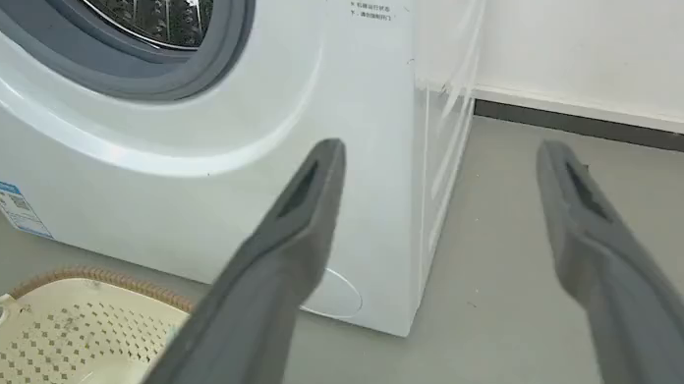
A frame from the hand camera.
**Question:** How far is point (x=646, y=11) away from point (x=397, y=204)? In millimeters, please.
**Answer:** ~576 millimeters.

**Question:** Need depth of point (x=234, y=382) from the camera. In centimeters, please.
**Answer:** ~6.8 centimeters.

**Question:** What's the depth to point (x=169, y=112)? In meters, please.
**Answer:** ~0.510 meters.

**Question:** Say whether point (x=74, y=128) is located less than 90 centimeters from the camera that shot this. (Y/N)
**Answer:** Y.

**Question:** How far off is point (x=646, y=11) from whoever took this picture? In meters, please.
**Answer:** ~0.678 meters.

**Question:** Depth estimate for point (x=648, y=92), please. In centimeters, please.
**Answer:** ~76.7 centimeters.

